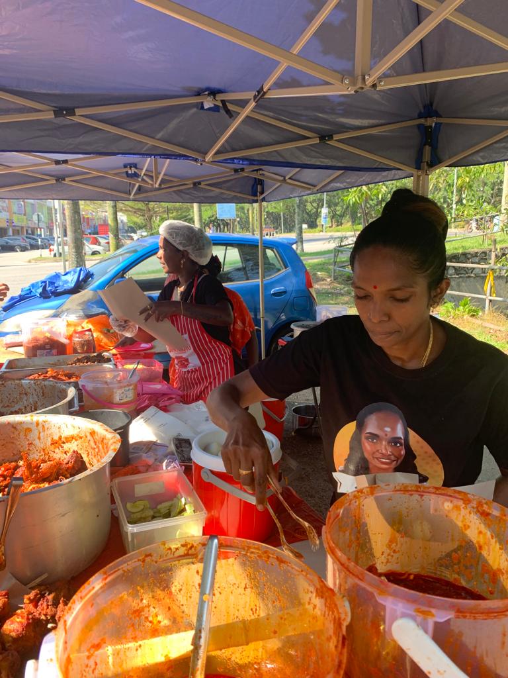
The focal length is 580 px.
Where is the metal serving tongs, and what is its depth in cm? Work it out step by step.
Position in the image: (297, 518)
Opposite edges: (268, 477), (318, 547)
Size in pixels = √((318 − 268)² + (547 − 477)²) = 86 px
True size ≈ 16.8 cm
Distance from the camera = focal length × true size ÷ size in pixels = 580 × 16.8 ÷ 86 = 113.3 cm
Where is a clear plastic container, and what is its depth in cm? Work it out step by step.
Position in the image: (155, 497)
Opposite edges: (116, 502), (206, 513)
Size in pixels = √((206 − 116)² + (513 − 502)²) = 91 px
True size ≈ 22.1 cm
Distance from the camera = focal length × true size ÷ size in pixels = 580 × 22.1 ÷ 91 = 140.9 cm
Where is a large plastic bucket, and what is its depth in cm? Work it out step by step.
Position in the image: (229, 490)
Opposite edges: (202, 434), (251, 538)
Size in pixels = √((251 − 202)² + (538 − 434)²) = 115 px
True size ≈ 26.5 cm
Distance from the camera = focal length × true size ÷ size in pixels = 580 × 26.5 ÷ 115 = 133.7 cm
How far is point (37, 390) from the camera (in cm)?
193.6
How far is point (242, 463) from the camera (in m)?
1.237
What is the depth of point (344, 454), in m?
1.557
